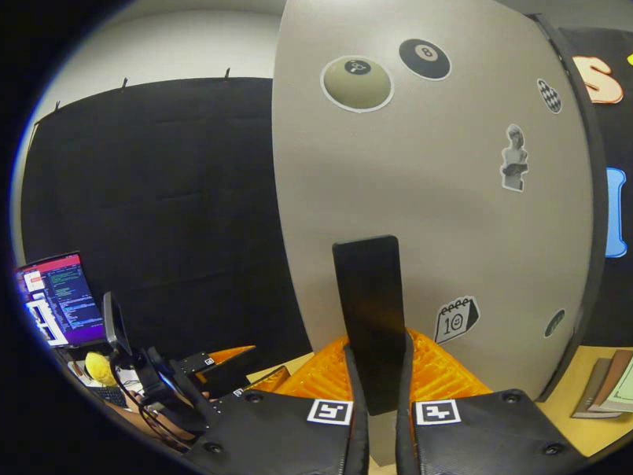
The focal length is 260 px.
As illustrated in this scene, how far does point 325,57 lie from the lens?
0.386 feet

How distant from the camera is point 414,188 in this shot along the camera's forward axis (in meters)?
0.136

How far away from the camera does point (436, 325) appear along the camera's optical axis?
14.8 centimetres

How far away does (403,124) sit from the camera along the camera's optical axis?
13.0 centimetres

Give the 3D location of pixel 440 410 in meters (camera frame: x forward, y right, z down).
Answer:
(0.056, 0.035, 0.067)

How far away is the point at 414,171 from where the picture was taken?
135 mm

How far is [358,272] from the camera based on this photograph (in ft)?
0.366

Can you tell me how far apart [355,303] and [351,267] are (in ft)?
0.067

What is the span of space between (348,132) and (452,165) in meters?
0.070

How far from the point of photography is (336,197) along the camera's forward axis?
5.26 inches

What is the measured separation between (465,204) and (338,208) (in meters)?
0.084

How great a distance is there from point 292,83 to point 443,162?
0.107 m

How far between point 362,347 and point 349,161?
0.375 ft

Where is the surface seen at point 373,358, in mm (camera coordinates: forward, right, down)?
(118, 26, 74)

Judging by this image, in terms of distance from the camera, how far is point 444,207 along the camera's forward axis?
0.139 metres

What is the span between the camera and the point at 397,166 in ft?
0.440

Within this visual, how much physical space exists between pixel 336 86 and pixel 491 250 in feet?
0.543

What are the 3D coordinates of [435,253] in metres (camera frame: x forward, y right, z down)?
(0.143, 0.073, 0.012)
